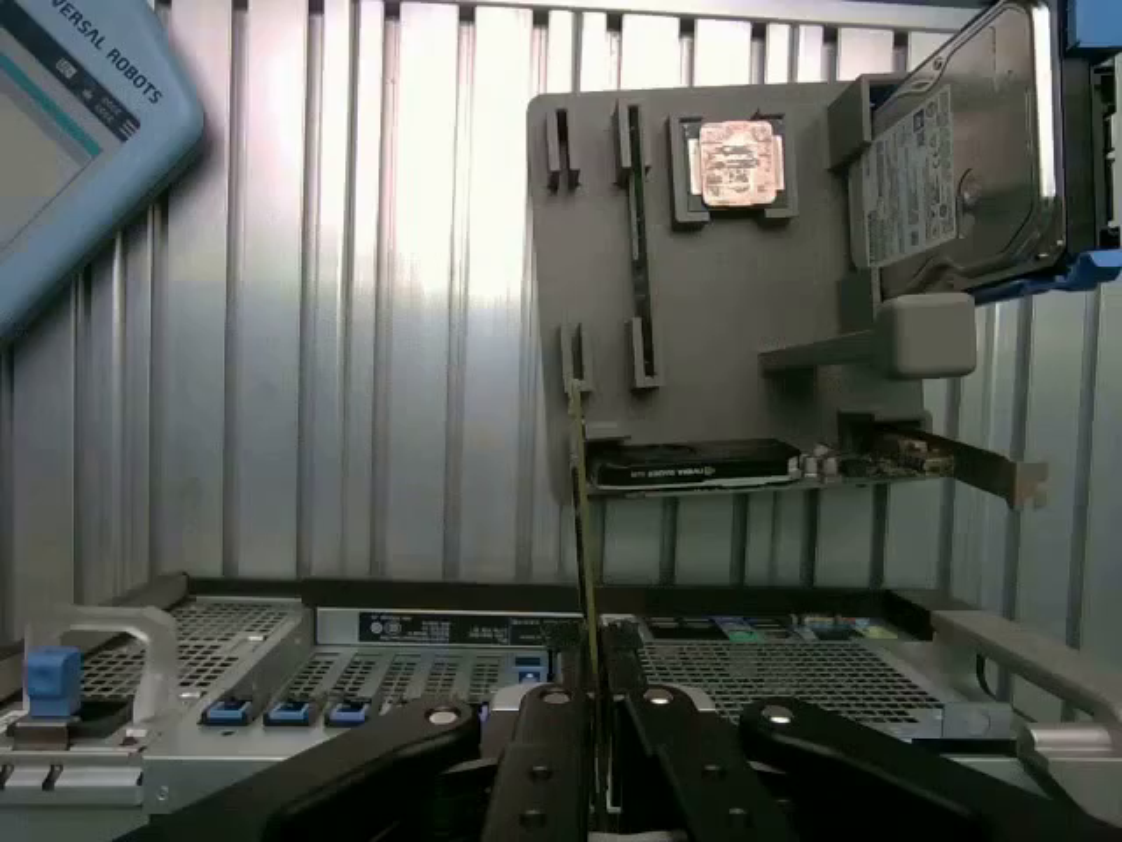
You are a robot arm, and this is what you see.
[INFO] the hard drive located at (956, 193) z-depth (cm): 27.2
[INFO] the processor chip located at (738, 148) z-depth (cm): 35.3
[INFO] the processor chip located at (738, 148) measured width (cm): 3.9
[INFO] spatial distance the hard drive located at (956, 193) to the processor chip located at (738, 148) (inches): 4.6
